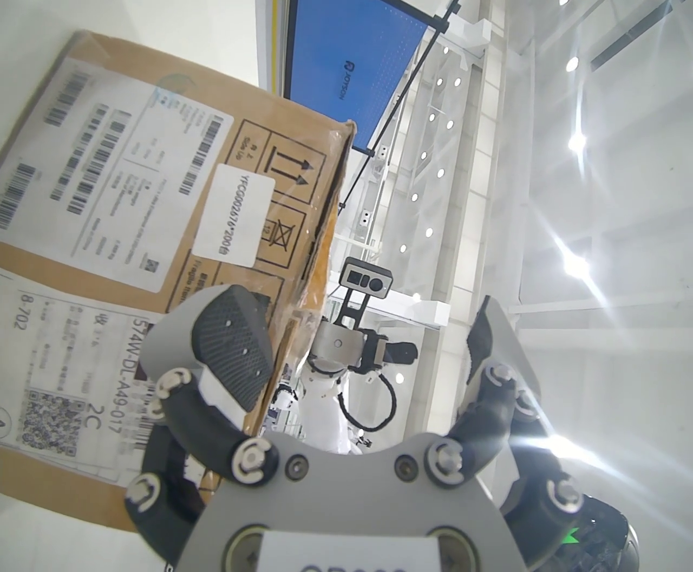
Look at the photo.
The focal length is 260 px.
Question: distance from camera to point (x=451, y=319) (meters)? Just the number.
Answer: 5.47

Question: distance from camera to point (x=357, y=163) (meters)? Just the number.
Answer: 3.16

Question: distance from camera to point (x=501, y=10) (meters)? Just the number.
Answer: 5.31

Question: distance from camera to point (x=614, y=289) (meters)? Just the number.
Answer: 3.36

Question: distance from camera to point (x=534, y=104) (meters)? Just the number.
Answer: 4.90

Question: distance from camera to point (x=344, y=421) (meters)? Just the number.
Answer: 0.37

